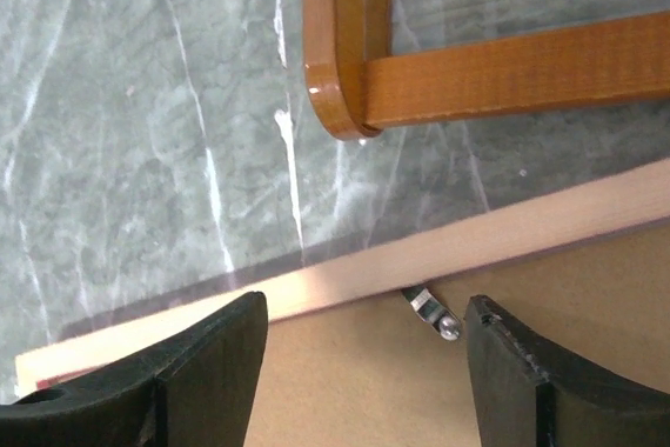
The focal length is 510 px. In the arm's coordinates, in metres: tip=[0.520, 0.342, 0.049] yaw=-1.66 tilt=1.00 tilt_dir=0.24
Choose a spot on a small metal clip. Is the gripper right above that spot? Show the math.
Small metal clip: at (433, 313)
Spot straight below the gripper: (398, 301)
Error right in the image: about 0.012 m
Error up in the image: about -0.004 m
Image right, in the arm's axes = (cos(yaw), sin(yaw)) = (cos(-1.66), sin(-1.66)) = (-0.089, -0.996)
Image up, in the arm's axes = (-sin(yaw), cos(yaw)) = (0.996, -0.089)
Move = error right * image right + error up * image up = 0.012 * (-0.089, -0.996) + (-0.004) * (0.996, -0.089) = (-0.005, -0.012) m
New position = tip + move = (0.520, 0.342) + (-0.005, -0.012) = (0.515, 0.330) m
Length of the move = sqrt((-0.005)^2 + (-0.012)^2) = 0.013 m
Lined up (within 0.02 m)? 0.013 < 0.02, so yes
